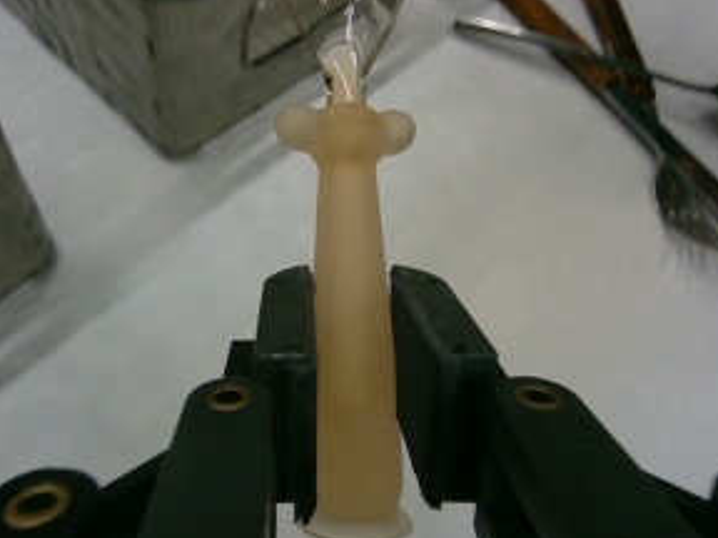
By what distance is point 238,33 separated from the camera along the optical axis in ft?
0.598

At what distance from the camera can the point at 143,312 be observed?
0.184m

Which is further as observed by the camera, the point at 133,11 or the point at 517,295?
the point at 517,295

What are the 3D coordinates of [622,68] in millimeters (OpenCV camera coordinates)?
(132, -102, 288)

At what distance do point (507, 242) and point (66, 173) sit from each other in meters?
0.181

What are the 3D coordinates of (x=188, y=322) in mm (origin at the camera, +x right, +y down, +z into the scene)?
(-60, 19, 186)

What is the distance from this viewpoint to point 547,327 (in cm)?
22.2

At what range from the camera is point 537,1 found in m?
0.304

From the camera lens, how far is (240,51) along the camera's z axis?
191 millimetres

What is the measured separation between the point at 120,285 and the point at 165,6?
9.4cm

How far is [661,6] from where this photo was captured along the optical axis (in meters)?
0.347

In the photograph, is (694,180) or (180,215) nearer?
(180,215)

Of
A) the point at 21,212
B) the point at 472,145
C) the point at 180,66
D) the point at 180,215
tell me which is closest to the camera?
the point at 21,212

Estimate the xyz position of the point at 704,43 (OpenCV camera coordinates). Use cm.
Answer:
(20.1, -13.3, 33.8)

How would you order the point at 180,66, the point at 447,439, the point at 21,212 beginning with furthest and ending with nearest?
the point at 180,66 → the point at 21,212 → the point at 447,439

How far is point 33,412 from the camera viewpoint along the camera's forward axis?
0.161m

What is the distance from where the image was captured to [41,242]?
0.556ft

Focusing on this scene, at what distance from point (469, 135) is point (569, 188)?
5.1 centimetres

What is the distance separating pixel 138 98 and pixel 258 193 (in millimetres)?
57

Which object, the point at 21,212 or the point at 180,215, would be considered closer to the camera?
the point at 21,212

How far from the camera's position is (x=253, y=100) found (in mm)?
224

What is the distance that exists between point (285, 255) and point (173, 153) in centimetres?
6.1

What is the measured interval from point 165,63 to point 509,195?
0.154 m
